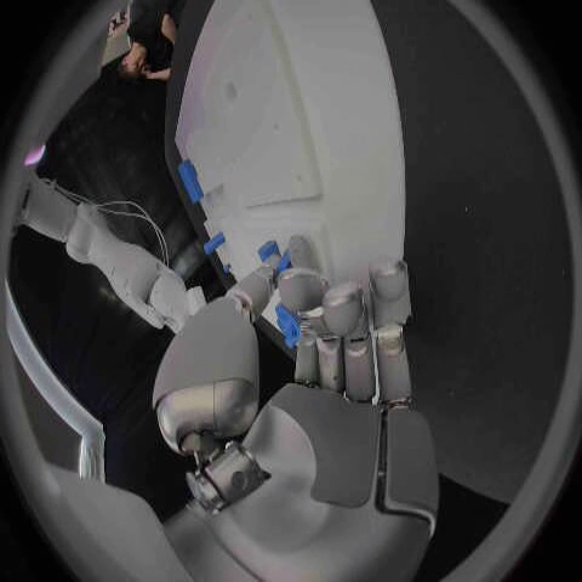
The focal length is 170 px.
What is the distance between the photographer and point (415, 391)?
5.27 inches

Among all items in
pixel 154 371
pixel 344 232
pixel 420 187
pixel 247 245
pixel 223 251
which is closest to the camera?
pixel 420 187

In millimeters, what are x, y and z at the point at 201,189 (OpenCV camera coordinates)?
(-148, -127, 218)

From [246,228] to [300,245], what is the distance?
98 mm

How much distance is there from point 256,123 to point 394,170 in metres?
0.096

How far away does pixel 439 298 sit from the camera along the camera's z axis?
0.080m

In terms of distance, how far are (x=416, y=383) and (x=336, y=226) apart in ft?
0.476

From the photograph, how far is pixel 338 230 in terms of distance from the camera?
0.363ft

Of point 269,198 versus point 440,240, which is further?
point 269,198

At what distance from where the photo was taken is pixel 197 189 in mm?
217

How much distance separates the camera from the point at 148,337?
1.081 m

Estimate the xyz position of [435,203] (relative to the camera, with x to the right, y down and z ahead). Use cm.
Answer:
(7.0, -3.5, 6.0)

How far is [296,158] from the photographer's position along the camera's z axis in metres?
0.091

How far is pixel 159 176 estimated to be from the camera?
2.324 ft

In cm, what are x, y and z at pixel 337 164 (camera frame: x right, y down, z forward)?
(2.5, -5.9, 8.5)

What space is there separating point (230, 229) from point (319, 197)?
167mm

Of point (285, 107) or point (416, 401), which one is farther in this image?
point (416, 401)

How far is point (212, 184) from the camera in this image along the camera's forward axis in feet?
0.625

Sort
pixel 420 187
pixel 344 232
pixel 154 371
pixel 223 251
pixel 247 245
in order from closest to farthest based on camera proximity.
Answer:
pixel 420 187 → pixel 344 232 → pixel 247 245 → pixel 223 251 → pixel 154 371

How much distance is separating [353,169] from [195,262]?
4.345 ft

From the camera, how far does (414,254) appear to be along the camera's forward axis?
0.081m

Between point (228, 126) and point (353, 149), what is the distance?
0.116 metres

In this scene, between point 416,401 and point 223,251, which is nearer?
point 416,401
